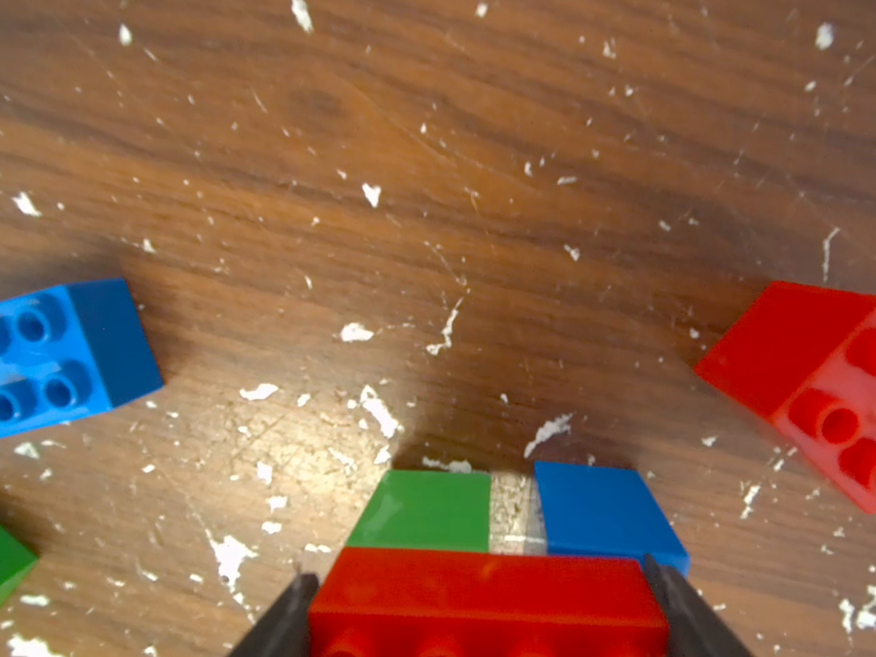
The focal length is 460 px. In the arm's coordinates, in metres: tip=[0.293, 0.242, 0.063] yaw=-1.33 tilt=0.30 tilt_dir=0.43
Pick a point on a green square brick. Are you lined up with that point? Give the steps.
Green square brick: at (429, 509)
Spot straight below the gripper: (473, 601)
Gap right in the image ≈ -0.012 m
Gap up in the image ≈ 0.009 m
Image right, in the arm's axes = (cos(yaw), sin(yaw)) = (cos(-1.33), sin(-1.33)) = (0.238, -0.971)
Image up, in the arm's axes = (-sin(yaw), cos(yaw)) = (0.971, 0.238)
Move = gap right × image right + gap up × image up = -0.012 × (0.238, -0.971) + 0.009 × (0.971, 0.238) = (0.006, 0.014) m
Goal = tip + move = (0.293, 0.242) + (0.006, 0.014) = (0.299, 0.256) m
Distance to move = √(0.006² + 0.014²) = 0.015 m
Lined up (within 0.02 m)? 0.015 < 0.02, so yes
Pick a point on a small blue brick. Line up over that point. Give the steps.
Small blue brick: at (22, 364)
Spot straight below the gripper: (473, 601)
Gap right in the image ≈ -0.117 m
Gap up in the image ≈ 0.040 m
Image right, in the arm's axes = (cos(yaw), sin(yaw)) = (cos(-1.33), sin(-1.33)) = (0.238, -0.971)
Image up, in the arm's axes = (-sin(yaw), cos(yaw)) = (0.971, 0.238)
Move = gap right × image right + gap up × image up = -0.117 × (0.238, -0.971) + 0.040 × (0.971, 0.238) = (0.011, 0.123) m
Goal = tip + move = (0.293, 0.242) + (0.011, 0.123) = (0.304, 0.365) m
Distance to move = √(0.011² + 0.123²) = 0.123 m
Lined up to begin with (within 0.02 m)? 0.123 ≥ 0.02, so no
